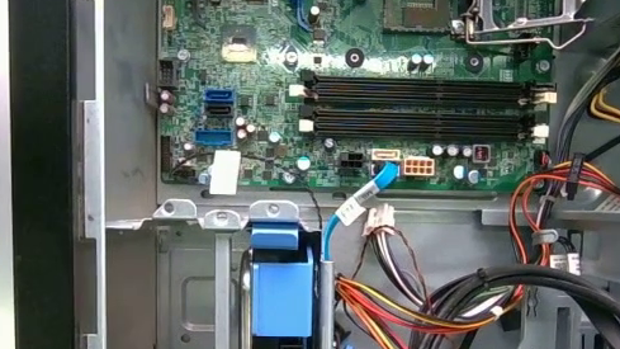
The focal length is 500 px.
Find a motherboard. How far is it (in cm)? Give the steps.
Location: (316, 57)
Edge pixels: (159, 60), (552, 60)
Size in the image = 552 - 159 = 393 px
Actual size ≈ 24.5 cm
Depth = focal length · actual size / size in the image = 500 · 24.5 / 393 = 31.2 cm
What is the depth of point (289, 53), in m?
0.31
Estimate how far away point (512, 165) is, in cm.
32.0
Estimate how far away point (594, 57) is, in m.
0.33
